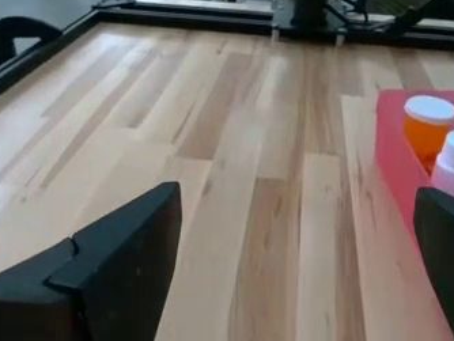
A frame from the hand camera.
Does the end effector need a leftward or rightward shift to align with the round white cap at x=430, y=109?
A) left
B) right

B

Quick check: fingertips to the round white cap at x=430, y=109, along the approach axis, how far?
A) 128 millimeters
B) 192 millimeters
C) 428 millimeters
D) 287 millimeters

D

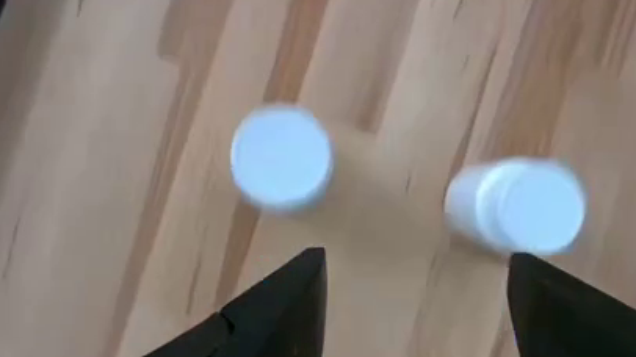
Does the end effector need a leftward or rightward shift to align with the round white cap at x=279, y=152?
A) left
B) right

A

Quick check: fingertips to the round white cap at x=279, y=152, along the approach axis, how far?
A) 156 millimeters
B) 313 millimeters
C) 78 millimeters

C

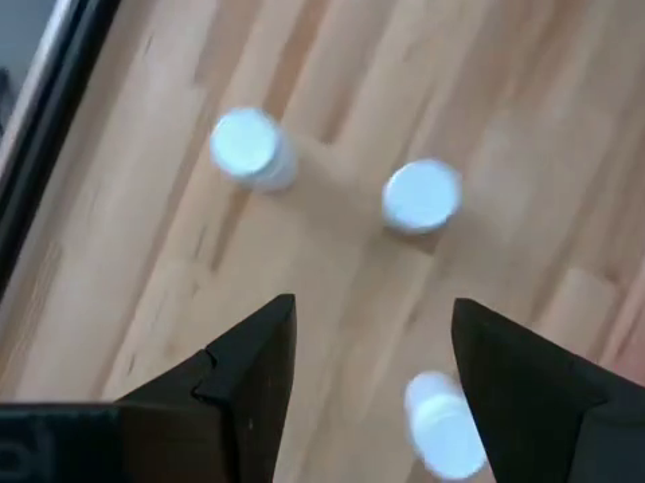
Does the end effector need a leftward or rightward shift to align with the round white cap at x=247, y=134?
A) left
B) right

A

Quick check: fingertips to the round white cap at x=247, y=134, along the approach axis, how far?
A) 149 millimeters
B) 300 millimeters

A

